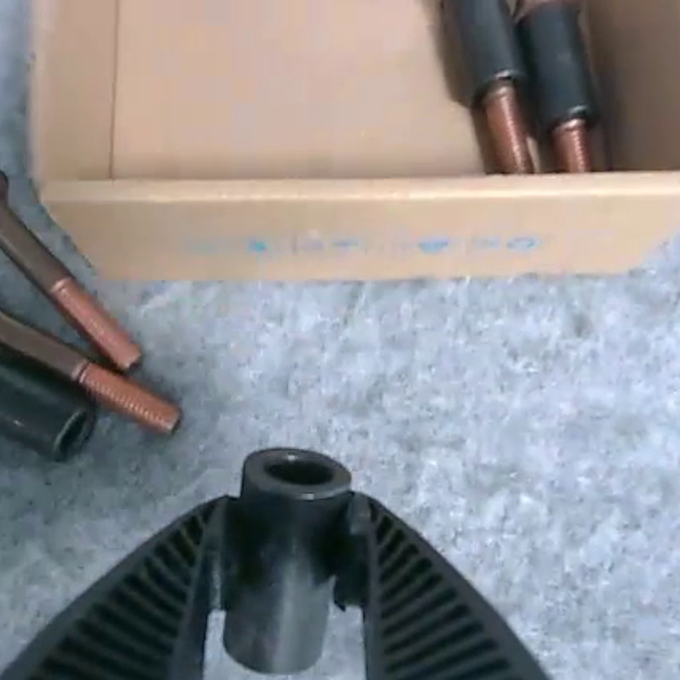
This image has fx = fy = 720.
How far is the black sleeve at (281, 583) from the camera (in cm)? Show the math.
Real span ~ 3.9 cm
Opposite edges: (270, 672), (300, 449)
Span in pixels = sqrt((300 - 270)**2 + (672 - 449)**2) = 225 px
Distance = focal length * real span / span in pixels = 720 * 3.9 / 225 = 12.5 cm
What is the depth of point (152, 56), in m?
0.220
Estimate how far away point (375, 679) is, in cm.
8.8
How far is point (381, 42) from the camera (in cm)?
22.2
